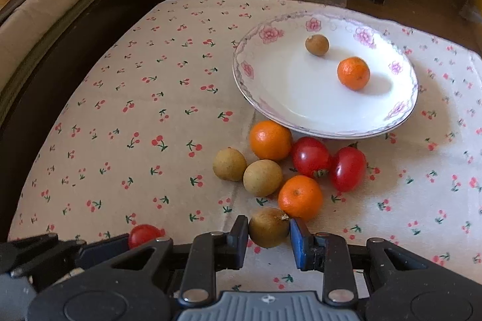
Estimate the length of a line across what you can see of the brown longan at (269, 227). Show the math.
Real size ≈ 2.5 cm
Opposite edges: (269, 207), (269, 248)
Size in pixels = 248 - 207 = 41 px
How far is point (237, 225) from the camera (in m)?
0.124
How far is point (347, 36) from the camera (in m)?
0.258
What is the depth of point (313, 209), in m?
0.172
